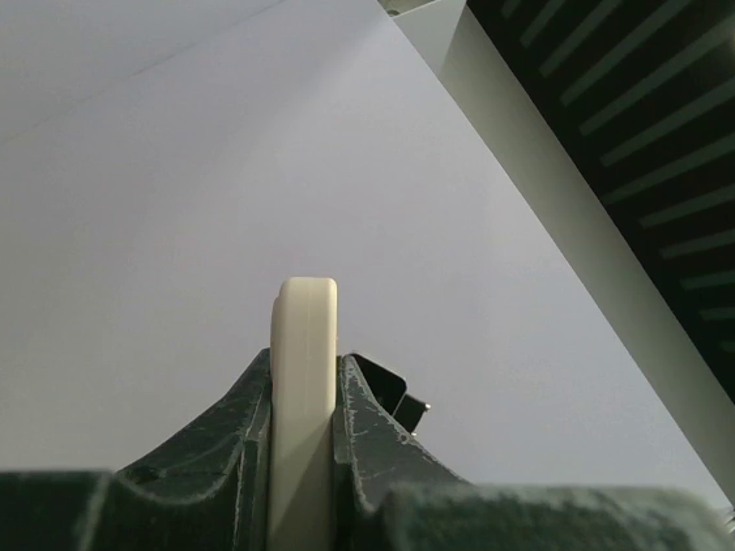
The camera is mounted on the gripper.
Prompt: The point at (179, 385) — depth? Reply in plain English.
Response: The range from the camera to the point at (179, 385) is 77.1 centimetres.

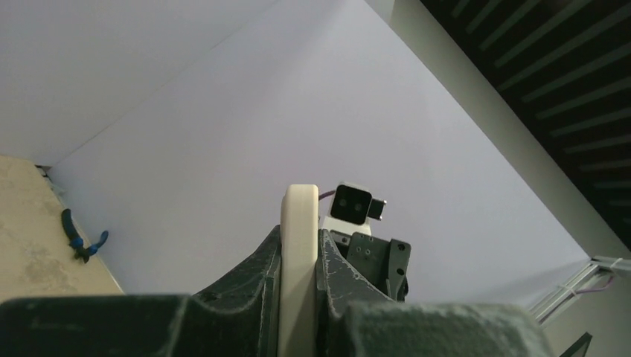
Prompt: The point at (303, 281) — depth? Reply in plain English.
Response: The range from the camera to the point at (303, 281) is 10.4 centimetres.

